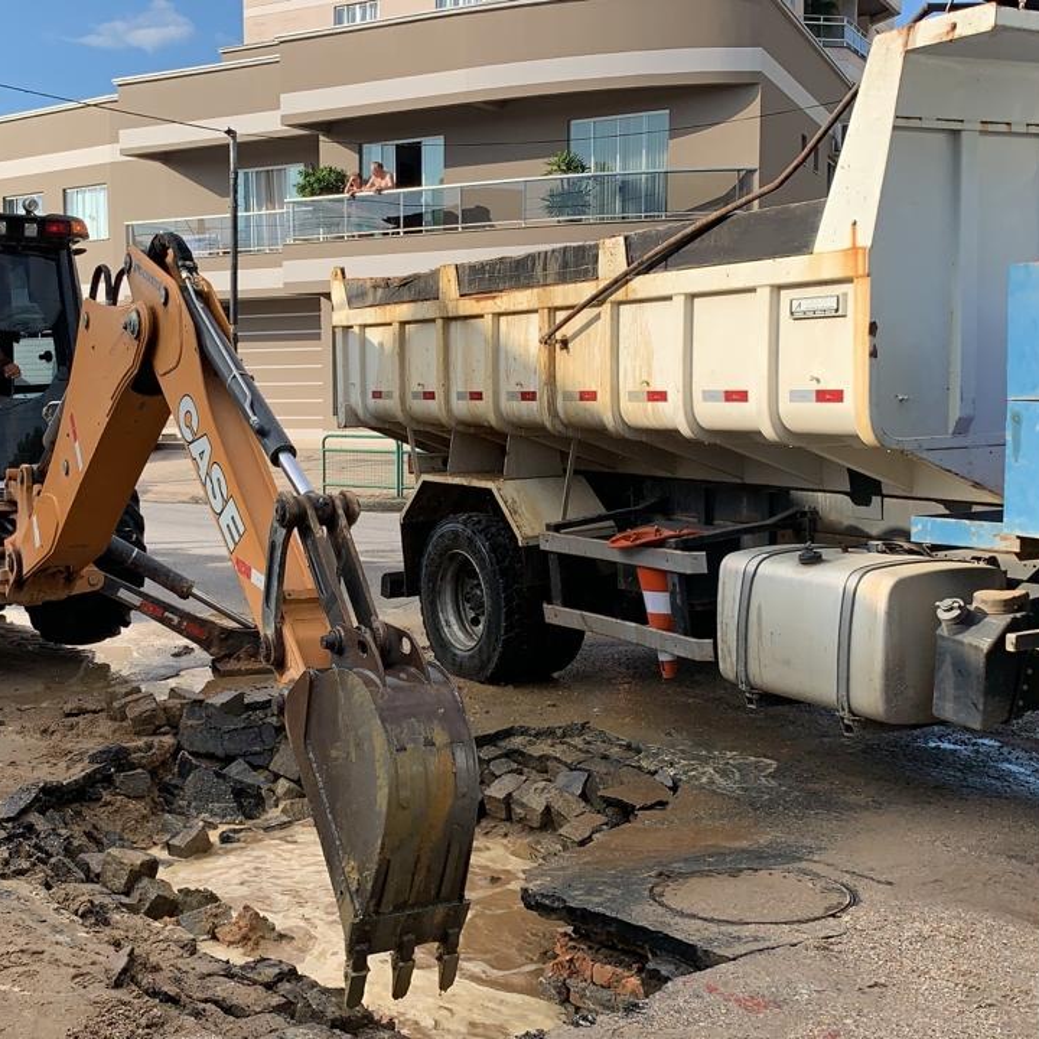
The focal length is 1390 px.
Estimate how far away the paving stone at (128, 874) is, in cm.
552.3
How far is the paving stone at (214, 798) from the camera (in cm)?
671.1
